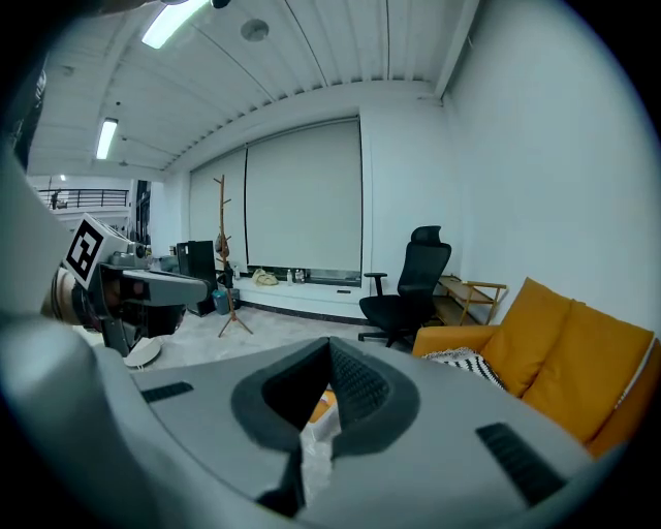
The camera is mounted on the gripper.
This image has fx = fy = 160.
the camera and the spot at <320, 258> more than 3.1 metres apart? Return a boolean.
false
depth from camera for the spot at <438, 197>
1.3 metres
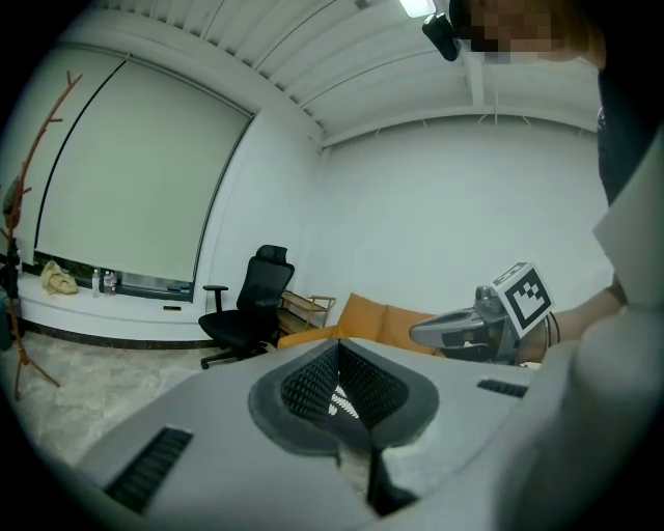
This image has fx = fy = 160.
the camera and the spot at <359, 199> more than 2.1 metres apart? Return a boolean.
false
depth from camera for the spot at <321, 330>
1.1 metres
